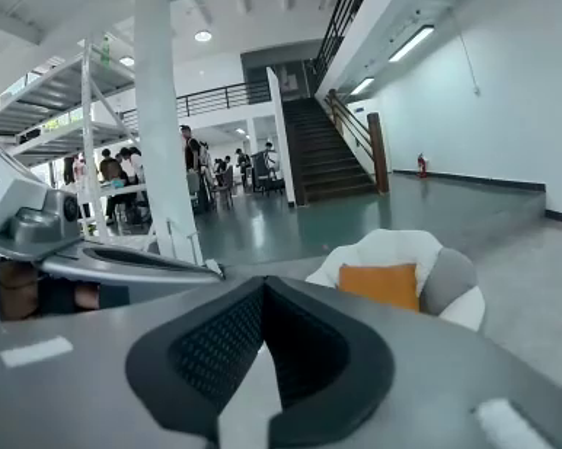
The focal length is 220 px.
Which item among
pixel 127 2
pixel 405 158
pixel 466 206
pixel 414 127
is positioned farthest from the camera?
pixel 405 158

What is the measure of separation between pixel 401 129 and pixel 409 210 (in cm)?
301.9

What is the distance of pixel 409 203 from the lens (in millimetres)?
2528

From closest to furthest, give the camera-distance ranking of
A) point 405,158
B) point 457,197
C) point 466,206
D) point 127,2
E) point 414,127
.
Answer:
point 127,2, point 466,206, point 457,197, point 414,127, point 405,158

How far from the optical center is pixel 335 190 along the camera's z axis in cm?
352.3

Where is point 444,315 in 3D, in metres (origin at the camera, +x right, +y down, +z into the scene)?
(0.706, 0.431, 0.850)

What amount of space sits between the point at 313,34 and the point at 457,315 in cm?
820.6

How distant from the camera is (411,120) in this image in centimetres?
378.8

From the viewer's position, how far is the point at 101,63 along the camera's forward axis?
89.6 cm

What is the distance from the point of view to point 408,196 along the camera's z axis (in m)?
2.851

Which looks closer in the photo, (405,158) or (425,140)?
(425,140)

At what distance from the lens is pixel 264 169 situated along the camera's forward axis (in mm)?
5193

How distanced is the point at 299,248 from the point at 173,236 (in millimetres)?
995

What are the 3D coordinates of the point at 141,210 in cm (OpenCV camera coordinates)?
(-250.4, -15.5, 358.4)

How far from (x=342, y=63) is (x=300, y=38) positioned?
383.2cm

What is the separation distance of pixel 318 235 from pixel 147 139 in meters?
1.658

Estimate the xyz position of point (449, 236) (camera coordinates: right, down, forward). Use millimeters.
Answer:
(1399, 166, 1632)

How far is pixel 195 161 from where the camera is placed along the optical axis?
3.591 m

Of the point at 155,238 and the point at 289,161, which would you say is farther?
the point at 289,161

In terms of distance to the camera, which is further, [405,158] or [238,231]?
[405,158]

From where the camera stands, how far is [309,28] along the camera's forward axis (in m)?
5.461

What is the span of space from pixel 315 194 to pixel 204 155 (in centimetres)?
212.6

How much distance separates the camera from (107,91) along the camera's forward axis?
4.213ft
